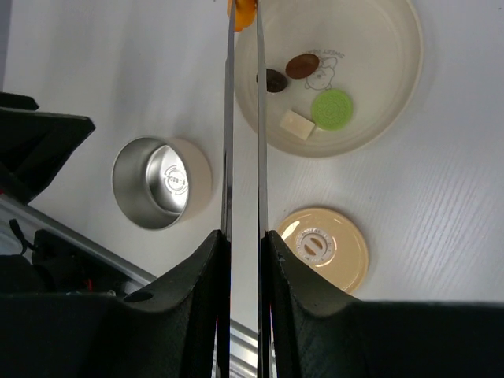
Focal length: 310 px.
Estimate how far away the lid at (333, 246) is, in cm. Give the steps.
Physical span ~ 10.6 cm
Edge pixels: (292, 214), (366, 272)
Apparent span = sqrt((366 - 292)**2 + (272 - 214)**2) = 94 px
Depth = focal length * physical span / apparent span = 310 * 10.6 / 94 = 35.0 cm
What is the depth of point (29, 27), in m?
0.487
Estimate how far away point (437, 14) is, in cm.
29.8
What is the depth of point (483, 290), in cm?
31.6
